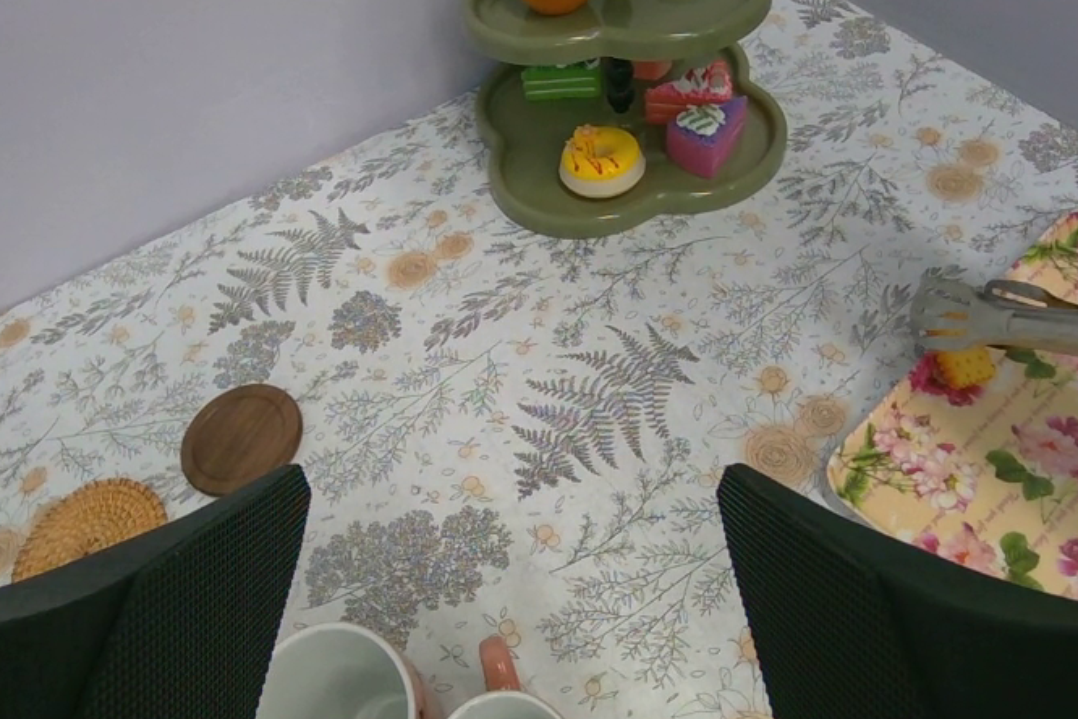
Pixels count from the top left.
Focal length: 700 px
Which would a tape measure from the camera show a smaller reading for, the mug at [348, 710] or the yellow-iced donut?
The mug.
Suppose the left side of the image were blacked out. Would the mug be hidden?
Yes.
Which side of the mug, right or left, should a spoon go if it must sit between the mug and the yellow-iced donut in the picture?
Right.
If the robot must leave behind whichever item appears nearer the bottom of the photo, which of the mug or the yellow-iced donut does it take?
The yellow-iced donut.
